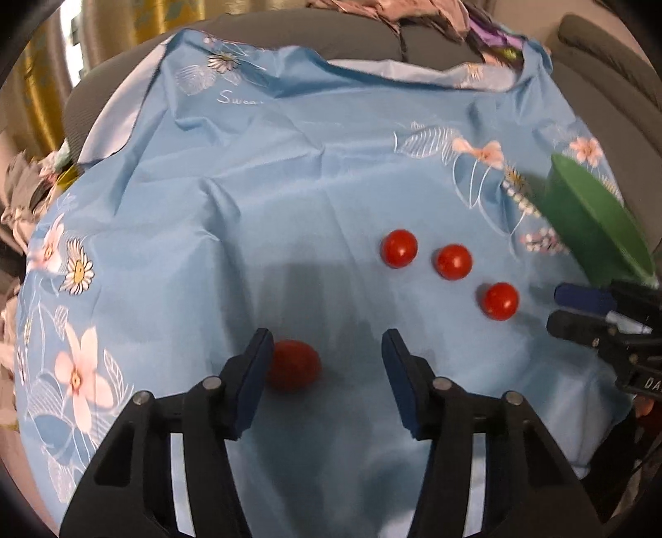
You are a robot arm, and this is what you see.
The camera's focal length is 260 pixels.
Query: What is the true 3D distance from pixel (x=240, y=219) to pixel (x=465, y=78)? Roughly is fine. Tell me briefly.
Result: Looks like 605 mm.
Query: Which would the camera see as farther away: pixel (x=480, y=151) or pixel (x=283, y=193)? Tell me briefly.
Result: Looks like pixel (x=480, y=151).
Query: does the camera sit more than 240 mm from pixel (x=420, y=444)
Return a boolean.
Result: false
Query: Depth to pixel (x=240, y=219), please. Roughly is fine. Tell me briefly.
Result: Estimated at 202 mm.
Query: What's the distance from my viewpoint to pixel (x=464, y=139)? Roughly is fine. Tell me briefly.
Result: I'd say 299 mm.
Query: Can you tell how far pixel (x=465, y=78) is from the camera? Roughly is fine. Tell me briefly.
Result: It's roughly 406 mm from the lens.
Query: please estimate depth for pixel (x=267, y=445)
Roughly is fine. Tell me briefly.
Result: About 111 mm from the camera.
